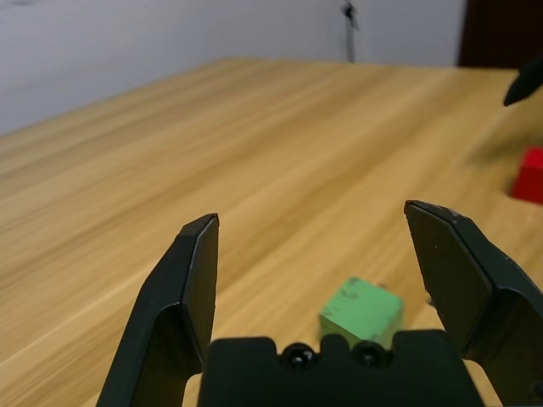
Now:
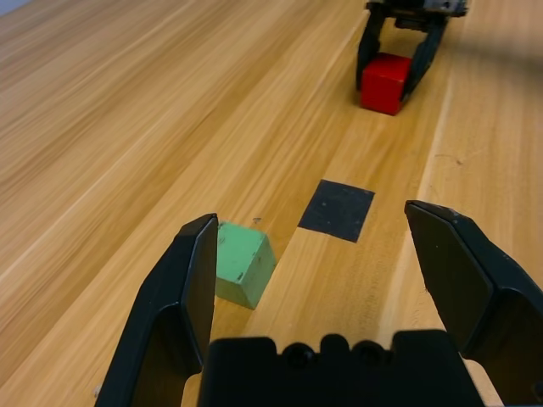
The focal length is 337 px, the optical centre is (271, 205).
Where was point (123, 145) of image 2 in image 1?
[254, 189]
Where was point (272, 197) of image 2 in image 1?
[399, 267]
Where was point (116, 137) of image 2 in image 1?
[249, 182]
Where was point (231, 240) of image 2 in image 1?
[365, 297]
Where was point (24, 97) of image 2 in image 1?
[178, 137]
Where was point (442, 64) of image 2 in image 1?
out of view
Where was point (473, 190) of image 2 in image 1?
out of view
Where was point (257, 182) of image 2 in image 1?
[383, 249]
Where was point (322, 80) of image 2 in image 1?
[459, 164]
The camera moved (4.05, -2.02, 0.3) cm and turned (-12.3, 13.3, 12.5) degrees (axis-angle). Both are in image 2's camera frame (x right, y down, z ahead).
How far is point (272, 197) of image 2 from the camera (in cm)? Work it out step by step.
In image 1: (399, 267)
Lens distortion: small
Corrected for the turn = (399, 267) rotated by (12.3, -13.3, -12.5) degrees = (317, 174)
Disparity in x = 317 − 272 = 45 px
Pixels from centre = 317 − 271 = 46 px
Depth = (focal length × move right − pixels from centre × move ahead) / disparity = (337 × 4.05 − 46 × 0.3) / 45 = (1364.85 − 13.8) / 45 = 1351.05 / 45 = 30.0 cm
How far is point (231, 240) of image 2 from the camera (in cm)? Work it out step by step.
In image 1: (365, 297)
Lens distortion: small
Corrected for the turn = (365, 297) rotated by (12.3, -13.3, -12.5) degrees = (292, 208)
Disparity in x = 292 − 231 = 61 px
Pixels from centre = 292 − 271 = 21 px
Depth = (focal length × move right − pixels from centre × move ahead) / disparity = (337 × 4.05 − 21 × 0.3) / 61 = (1364.85 − 6.3) / 61 = 1358.55 / 61 = 22.3 cm
